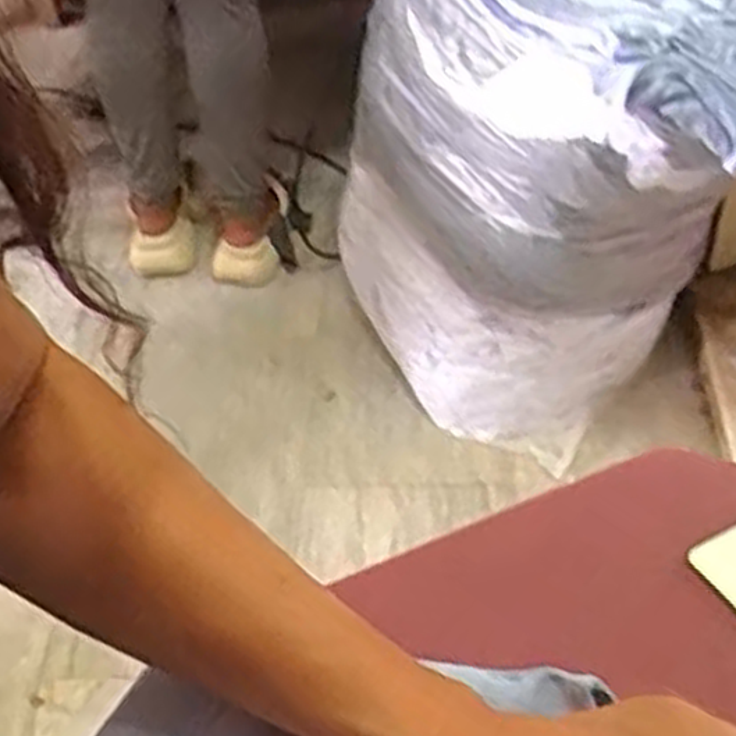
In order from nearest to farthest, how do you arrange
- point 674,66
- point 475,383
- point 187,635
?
point 187,635
point 674,66
point 475,383

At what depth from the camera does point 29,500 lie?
35.4 centimetres

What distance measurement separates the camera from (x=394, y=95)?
1.420 meters

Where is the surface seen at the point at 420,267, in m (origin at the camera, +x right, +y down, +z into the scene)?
(0.075, -0.141, 1.486)

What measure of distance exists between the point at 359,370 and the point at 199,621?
4.315 ft

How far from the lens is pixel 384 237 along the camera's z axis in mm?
1537

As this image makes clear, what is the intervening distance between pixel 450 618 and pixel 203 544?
0.328ft

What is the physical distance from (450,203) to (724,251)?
1.665 feet

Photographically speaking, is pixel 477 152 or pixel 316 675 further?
pixel 477 152

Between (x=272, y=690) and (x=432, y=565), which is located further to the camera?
(x=432, y=565)

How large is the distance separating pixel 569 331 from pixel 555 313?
51 mm

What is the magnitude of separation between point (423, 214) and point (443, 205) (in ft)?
0.195

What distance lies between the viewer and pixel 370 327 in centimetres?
166.1

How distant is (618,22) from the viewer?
43.74 inches

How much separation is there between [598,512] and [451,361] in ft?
3.528

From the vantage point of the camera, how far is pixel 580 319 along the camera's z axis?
4.656 ft

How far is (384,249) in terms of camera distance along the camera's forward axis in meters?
1.530

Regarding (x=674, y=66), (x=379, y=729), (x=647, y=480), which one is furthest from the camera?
(x=674, y=66)

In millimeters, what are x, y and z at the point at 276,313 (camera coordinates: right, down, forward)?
(-153, -91, 1774)

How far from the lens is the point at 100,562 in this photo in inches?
13.72

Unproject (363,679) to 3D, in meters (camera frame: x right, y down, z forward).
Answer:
(-0.001, 0.095, 0.319)

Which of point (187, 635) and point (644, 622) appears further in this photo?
point (644, 622)

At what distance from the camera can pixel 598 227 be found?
126.3 cm
